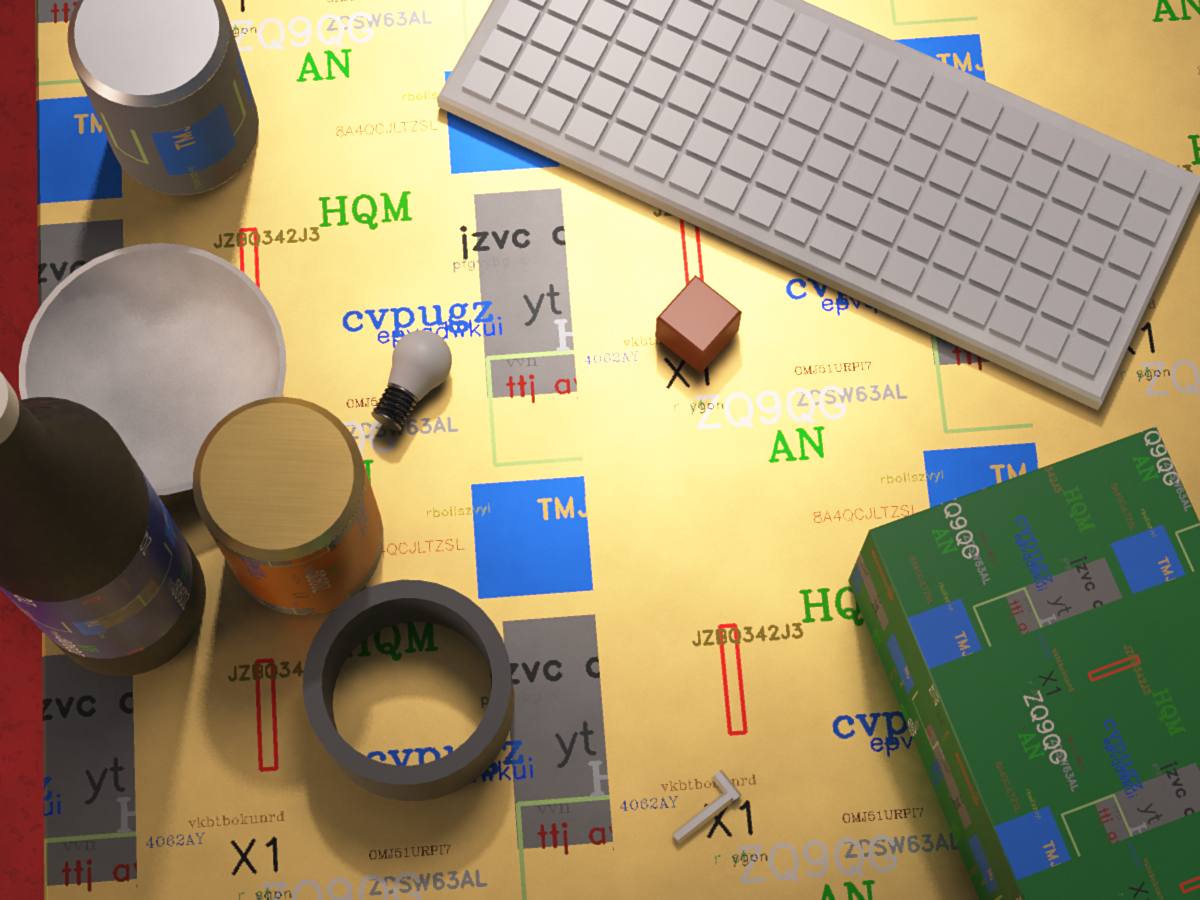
Measure the straight-line distance from the cube at <698, 323> to point <846, 13>. (Unit: centimetres) 19.6
distance camera the can at <166, 89>
(Unit: centimetres) 109.1
Tell me how far into the scene the cube at <698, 323> sits, measured from the camera. (Unit: centimetres) 114.5
depth of the hex key at <710, 808>
(Unit: centimetres) 110.1
From this vantage point, how far off is point <448, 269>? (Unit: centimetres) 118.4
Distance from camera: which is greater, point <1063, 186> or point <79, 428>? point <1063, 186>
